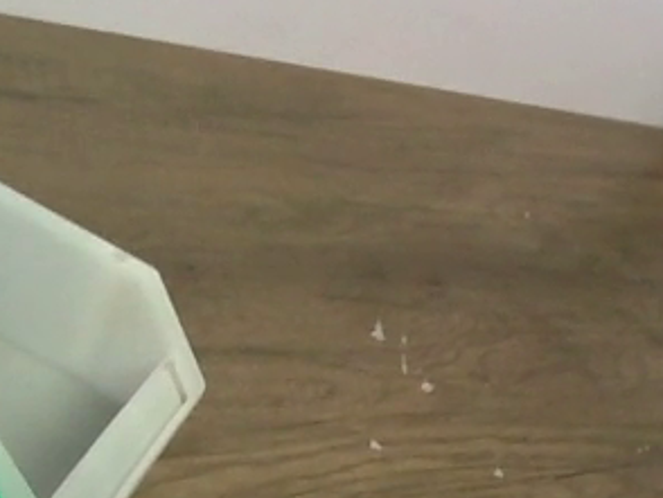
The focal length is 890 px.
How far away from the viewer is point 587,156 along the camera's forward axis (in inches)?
32.52

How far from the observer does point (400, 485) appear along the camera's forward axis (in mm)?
452

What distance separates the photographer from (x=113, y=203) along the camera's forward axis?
0.532 m

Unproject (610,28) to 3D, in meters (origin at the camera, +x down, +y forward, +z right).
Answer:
(-0.208, 0.828, 0.262)

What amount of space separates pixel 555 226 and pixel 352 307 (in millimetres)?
245

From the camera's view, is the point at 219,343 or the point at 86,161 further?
the point at 86,161

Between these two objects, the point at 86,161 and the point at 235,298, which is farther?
the point at 86,161

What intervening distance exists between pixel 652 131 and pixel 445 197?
379 mm

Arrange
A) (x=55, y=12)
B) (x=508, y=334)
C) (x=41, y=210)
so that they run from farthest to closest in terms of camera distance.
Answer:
(x=55, y=12), (x=508, y=334), (x=41, y=210)

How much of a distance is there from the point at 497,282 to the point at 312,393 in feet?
0.655

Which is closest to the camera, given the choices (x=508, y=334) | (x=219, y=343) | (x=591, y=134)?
(x=219, y=343)

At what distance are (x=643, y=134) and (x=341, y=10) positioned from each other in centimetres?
38.7

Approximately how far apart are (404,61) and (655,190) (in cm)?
27.5

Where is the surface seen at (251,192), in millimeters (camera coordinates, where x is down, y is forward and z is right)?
(-36, 589, -51)

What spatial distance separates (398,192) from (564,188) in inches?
7.38

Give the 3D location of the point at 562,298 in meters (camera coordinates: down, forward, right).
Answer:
(0.036, 0.639, 0.170)

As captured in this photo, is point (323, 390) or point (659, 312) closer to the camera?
point (323, 390)

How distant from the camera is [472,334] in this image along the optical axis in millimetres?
567

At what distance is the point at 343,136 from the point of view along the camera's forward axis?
685mm

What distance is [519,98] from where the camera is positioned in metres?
0.854

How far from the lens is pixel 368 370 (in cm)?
50.6

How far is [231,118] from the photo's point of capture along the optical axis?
0.643 metres

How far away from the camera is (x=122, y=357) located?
1.329 ft
